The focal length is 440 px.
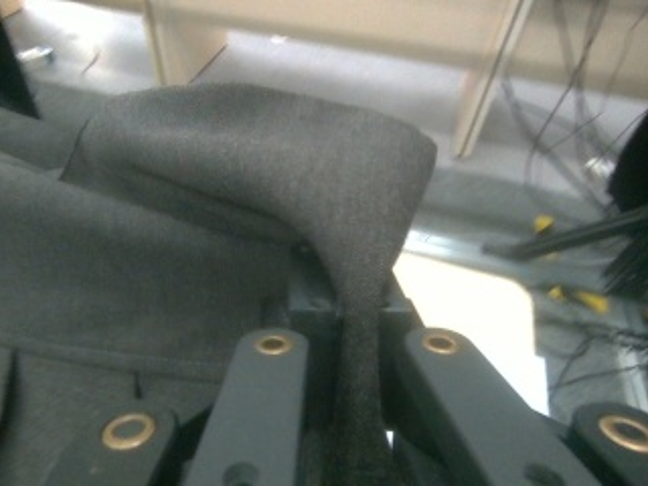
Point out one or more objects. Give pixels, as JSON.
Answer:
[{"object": "skirt", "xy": [169, 203]}]

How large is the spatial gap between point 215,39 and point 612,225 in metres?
1.87

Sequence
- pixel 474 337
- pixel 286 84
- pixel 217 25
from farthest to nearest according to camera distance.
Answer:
pixel 286 84
pixel 217 25
pixel 474 337

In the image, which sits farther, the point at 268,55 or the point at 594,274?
the point at 268,55

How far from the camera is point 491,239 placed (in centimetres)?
149.6

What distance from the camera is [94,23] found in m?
2.25

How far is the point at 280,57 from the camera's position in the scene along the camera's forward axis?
224.3cm

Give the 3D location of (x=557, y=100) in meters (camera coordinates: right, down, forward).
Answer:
(1.090, -0.669, 2.132)

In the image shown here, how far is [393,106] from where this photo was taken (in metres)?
2.02

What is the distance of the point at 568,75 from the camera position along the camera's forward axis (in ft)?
4.87

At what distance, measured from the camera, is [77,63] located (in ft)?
6.47

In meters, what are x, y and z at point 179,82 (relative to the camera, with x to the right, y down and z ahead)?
(-0.659, -0.732, 1.953)

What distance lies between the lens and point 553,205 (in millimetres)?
1644

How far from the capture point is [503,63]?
4.878 ft

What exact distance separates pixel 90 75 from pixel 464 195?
1697 mm

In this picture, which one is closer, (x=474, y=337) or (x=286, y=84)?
(x=474, y=337)

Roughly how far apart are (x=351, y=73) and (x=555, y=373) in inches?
64.20

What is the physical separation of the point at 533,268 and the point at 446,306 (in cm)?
105.6
